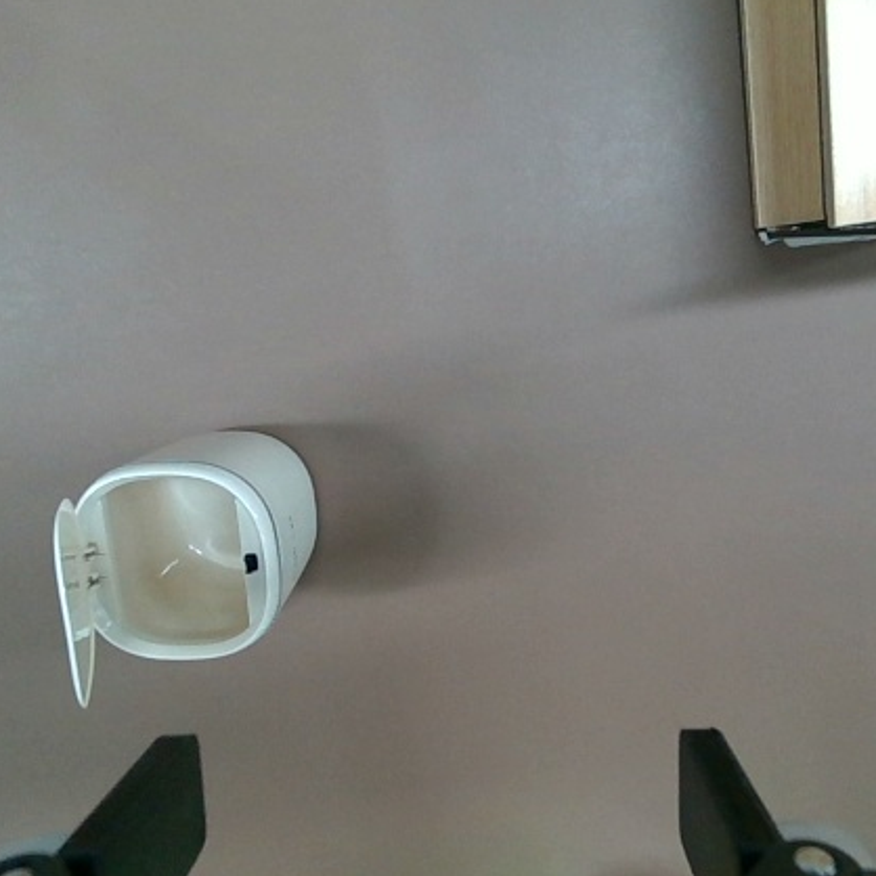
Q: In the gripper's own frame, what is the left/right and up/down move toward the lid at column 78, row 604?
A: Left by 24.6 centimetres; down by 8.4 centimetres.
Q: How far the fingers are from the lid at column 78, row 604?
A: About 41.2 centimetres.
